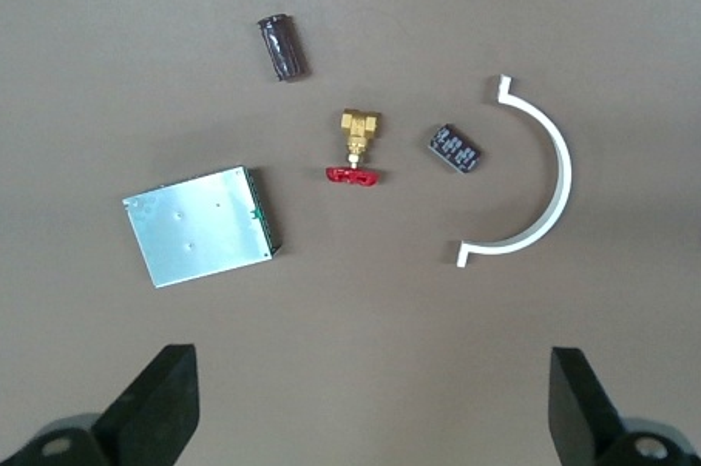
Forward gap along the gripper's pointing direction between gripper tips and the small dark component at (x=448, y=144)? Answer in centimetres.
43.0 centimetres forward.
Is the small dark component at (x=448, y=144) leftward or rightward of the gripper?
Right for the small dark component at (x=448, y=144).
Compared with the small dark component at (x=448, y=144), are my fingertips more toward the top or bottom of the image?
The fingertips are closer to the bottom edge than the small dark component at (x=448, y=144).
